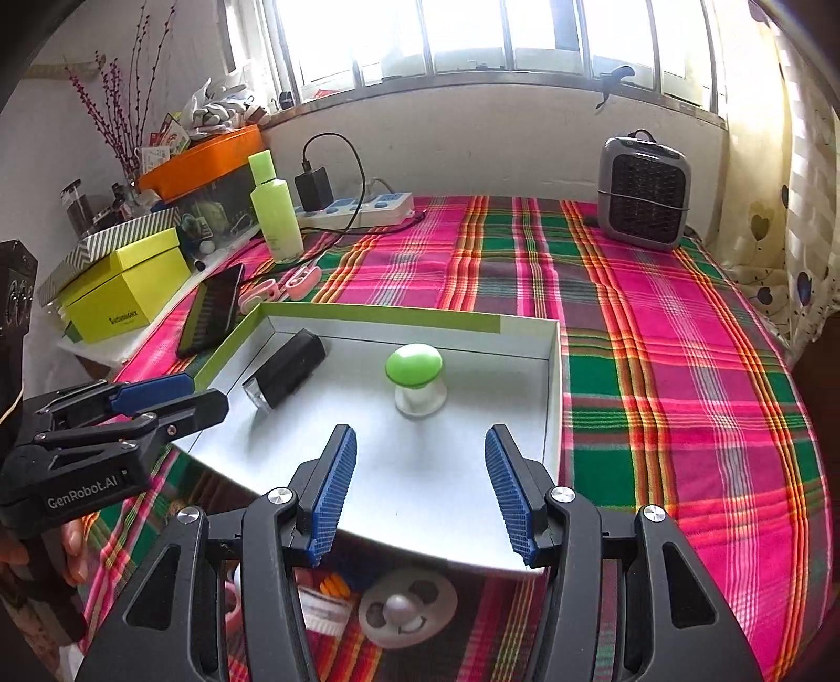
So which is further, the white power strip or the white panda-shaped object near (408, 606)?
The white power strip is more distant.
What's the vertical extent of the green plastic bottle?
It stands 138 mm high.
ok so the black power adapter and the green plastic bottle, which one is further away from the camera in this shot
That's the black power adapter.
